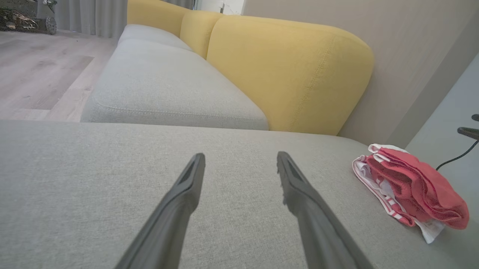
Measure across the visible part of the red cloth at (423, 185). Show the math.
Real size ≈ 8.0 cm
Opposite edges: (401, 205), (439, 173)
Size in pixels = √((439 − 401)² + (205 − 173)²) = 50 px
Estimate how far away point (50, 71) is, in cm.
124.4
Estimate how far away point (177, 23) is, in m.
2.260
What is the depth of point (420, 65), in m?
0.568
